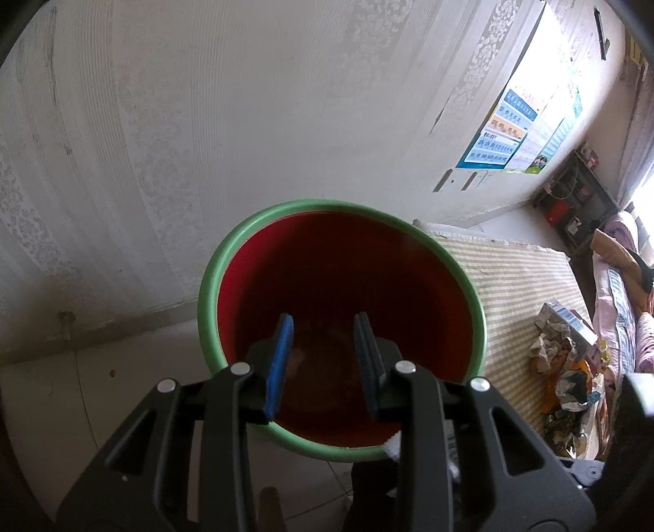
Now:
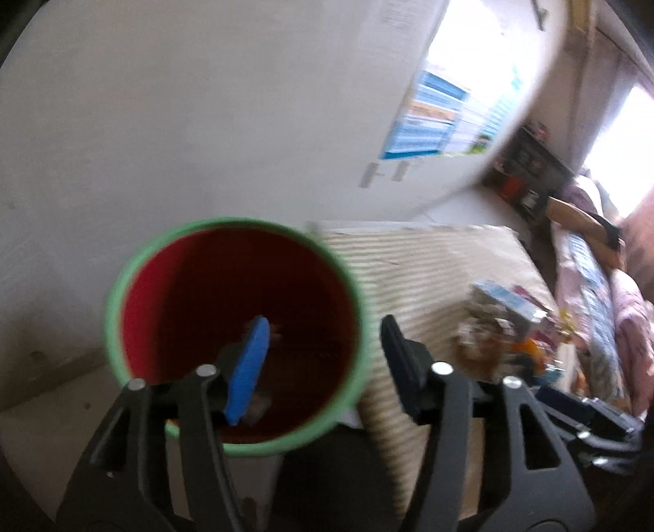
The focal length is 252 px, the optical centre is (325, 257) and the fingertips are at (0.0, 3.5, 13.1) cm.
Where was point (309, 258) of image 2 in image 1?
[419, 254]
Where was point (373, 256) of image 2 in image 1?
[468, 263]
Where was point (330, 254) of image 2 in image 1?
[448, 255]
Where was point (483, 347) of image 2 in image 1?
[552, 361]
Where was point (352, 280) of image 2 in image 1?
[469, 284]
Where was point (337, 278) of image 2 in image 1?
[452, 280]
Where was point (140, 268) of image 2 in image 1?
[244, 240]
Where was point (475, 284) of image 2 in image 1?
[547, 303]
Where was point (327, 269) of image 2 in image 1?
[441, 269]
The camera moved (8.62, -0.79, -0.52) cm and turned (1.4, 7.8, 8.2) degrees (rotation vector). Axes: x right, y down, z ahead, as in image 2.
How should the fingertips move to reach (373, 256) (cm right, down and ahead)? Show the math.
In image 1: (468, 263)
Lens distortion: too large to triangulate
Depth by eye: about 32.5 cm
Right of the camera = (x - centre x) * depth / focal length = (373 - 325) * 32.5 / 252 = 6.2 cm
Down from the camera = (y - centre y) * depth / focal length = (256 - 257) * 32.5 / 252 = -0.1 cm
Offset = (right, down, depth) - fingertips = (6.2, -0.1, 32.5) - (0.0, 3.5, 13.1) = (6.2, -3.6, 19.4) cm
Between the fingers? no
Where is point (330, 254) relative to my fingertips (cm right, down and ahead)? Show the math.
In image 1: (448, 255)
Lens distortion: too large to triangulate
Depth by eye: about 25.9 cm
Right of the camera = (x - centre x) * depth / focal length = (330 - 325) * 25.9 / 252 = 0.5 cm
Down from the camera = (y - centre y) * depth / focal length = (254 - 257) * 25.9 / 252 = -0.3 cm
Offset = (right, down, depth) - fingertips = (0.5, -0.3, 25.9) - (0.0, 3.5, 13.1) = (0.5, -3.8, 12.8) cm
Between the fingers? no
